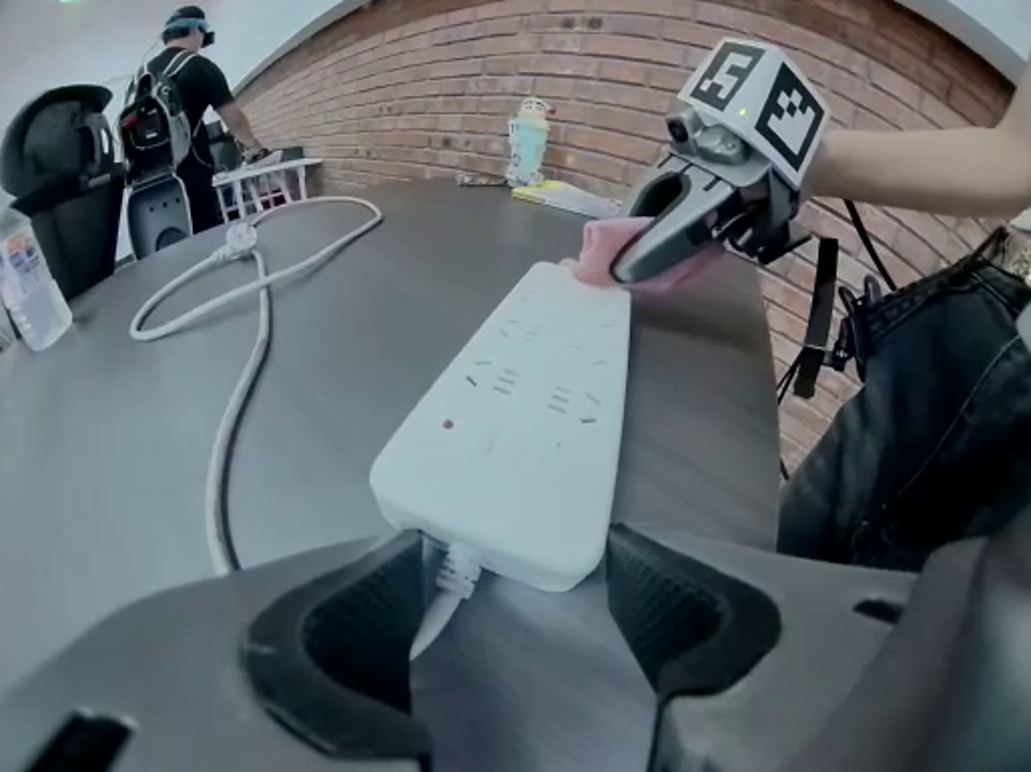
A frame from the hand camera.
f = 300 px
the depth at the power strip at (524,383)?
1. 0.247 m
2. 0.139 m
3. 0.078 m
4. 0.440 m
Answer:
2
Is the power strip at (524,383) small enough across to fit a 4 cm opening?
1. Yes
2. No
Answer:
2
